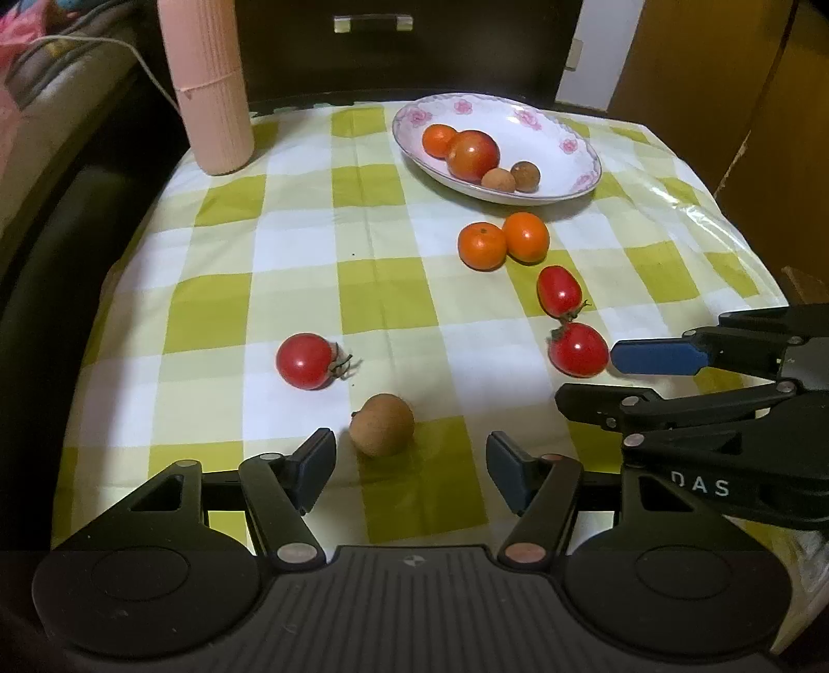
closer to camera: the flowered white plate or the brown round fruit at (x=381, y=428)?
the brown round fruit
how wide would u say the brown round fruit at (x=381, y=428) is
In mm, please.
31 mm
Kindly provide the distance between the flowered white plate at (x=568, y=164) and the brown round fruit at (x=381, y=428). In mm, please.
298 mm
